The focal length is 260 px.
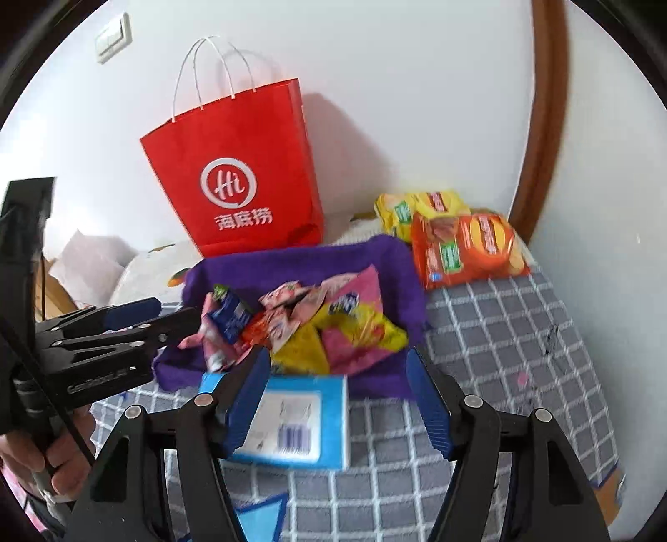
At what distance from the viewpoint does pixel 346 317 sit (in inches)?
11.06

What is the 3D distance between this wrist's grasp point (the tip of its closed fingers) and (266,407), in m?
0.13

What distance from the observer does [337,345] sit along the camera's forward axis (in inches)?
11.16

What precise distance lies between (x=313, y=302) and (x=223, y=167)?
0.22 meters

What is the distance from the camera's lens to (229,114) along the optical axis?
24.1 centimetres

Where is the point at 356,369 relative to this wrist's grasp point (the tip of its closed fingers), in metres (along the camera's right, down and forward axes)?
(0.019, 0.060, 0.150)

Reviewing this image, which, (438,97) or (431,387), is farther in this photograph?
(438,97)

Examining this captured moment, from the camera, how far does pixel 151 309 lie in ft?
0.57

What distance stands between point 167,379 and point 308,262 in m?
0.27

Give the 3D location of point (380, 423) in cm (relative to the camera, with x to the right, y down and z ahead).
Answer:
(4.5, 15.0, 24.4)

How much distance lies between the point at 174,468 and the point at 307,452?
7.77 inches

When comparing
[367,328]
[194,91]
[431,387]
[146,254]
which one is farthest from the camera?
[146,254]

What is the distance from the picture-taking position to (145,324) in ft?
0.38

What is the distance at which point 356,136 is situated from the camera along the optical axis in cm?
39.2

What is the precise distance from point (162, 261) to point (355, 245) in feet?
1.41

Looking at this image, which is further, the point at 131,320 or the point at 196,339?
the point at 196,339

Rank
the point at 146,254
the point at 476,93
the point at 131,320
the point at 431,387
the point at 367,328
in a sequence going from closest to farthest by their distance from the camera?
the point at 431,387, the point at 131,320, the point at 367,328, the point at 476,93, the point at 146,254

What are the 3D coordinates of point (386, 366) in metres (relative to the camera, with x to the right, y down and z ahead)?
(0.055, 0.096, 0.285)

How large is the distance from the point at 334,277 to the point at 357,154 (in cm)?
23.3

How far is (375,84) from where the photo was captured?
0.32 metres

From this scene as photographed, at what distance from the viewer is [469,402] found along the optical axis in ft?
0.23

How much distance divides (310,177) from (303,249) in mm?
109

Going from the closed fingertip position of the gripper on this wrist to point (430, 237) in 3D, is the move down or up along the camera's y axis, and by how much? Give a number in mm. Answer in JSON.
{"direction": "up", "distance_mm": 102}

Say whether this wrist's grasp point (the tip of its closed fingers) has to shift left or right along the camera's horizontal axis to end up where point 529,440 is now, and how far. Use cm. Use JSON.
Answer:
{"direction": "right", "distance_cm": 5.8}

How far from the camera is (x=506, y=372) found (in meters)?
0.25

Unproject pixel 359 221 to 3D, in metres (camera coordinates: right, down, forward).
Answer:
(0.041, -0.119, 0.479)

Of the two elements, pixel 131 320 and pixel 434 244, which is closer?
pixel 131 320
